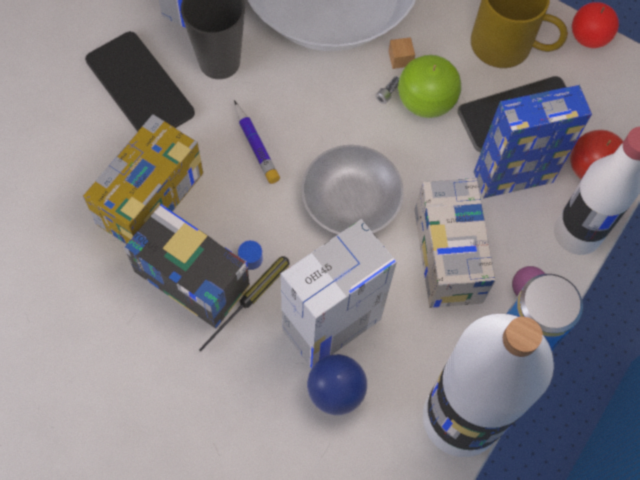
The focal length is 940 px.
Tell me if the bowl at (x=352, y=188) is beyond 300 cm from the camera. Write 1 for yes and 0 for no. 0
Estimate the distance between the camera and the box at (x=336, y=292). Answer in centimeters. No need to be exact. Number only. 92
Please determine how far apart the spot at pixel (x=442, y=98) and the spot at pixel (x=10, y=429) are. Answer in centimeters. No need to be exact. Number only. 63
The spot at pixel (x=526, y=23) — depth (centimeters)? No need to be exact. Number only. 115
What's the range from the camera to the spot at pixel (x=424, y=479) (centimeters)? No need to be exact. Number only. 103
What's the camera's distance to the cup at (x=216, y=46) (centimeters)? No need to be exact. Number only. 114
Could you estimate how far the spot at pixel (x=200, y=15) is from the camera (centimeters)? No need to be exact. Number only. 118
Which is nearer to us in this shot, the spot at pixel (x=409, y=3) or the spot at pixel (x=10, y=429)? spot at pixel (x=10, y=429)
